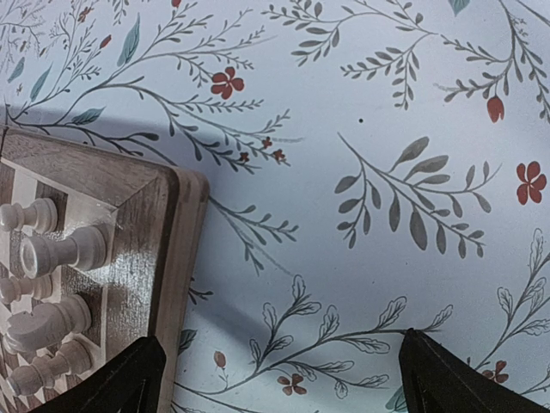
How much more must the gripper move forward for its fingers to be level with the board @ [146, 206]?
0.02 m.
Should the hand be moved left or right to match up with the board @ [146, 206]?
Left.
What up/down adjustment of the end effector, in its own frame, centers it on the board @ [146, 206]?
Up by 0.05 m.
